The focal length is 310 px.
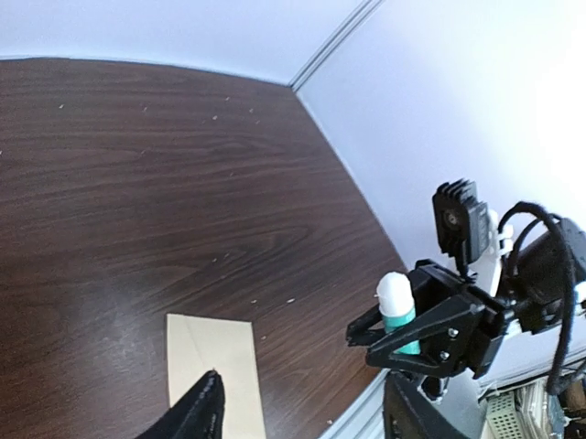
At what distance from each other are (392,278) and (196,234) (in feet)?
0.935

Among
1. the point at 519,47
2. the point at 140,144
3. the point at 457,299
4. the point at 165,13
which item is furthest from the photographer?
the point at 519,47

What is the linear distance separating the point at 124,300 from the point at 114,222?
0.317 ft

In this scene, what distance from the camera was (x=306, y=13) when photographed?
0.622m

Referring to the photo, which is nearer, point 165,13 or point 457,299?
point 457,299

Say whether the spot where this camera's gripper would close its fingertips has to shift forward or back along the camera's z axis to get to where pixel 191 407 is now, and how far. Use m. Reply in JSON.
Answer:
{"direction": "back", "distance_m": 0.025}

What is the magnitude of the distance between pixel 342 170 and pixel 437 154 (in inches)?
9.16

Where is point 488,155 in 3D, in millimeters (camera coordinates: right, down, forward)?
(414, -161, 584)

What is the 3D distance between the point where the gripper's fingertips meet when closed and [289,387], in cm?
30.7

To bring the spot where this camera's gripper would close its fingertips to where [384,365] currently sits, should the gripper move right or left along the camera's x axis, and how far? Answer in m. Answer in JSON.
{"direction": "right", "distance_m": 0.055}

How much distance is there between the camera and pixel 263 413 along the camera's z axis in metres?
0.318

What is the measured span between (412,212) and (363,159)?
18.9 centimetres

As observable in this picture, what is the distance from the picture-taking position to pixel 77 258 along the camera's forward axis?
10.75 inches

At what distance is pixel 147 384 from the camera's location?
25.9 cm

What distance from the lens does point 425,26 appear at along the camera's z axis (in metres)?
0.601

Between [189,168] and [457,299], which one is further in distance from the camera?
[189,168]

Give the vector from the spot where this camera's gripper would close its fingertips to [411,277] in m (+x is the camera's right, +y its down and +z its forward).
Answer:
(0.086, -0.014, 0.138)

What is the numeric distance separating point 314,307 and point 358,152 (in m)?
0.484

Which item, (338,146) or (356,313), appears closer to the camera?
(356,313)

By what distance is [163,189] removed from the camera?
392 millimetres

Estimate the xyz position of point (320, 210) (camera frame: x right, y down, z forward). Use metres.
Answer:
(0.038, -0.035, 0.595)

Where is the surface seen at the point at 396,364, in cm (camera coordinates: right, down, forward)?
(6.5, 9.3, 19.0)

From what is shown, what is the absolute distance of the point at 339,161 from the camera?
0.751 m

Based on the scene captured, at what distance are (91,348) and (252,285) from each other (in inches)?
8.79

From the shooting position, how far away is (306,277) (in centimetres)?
47.8

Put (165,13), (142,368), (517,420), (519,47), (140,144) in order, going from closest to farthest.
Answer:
(142,368) < (140,144) < (165,13) < (519,47) < (517,420)

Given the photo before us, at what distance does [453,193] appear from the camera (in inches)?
7.19
